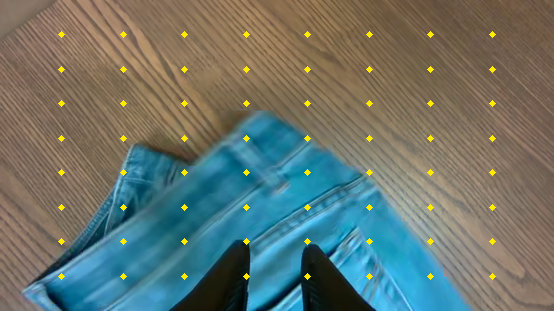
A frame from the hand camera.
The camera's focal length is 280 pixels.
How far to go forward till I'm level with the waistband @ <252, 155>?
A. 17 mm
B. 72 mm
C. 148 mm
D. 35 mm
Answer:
C.
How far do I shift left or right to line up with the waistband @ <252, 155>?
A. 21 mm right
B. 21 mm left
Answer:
B.
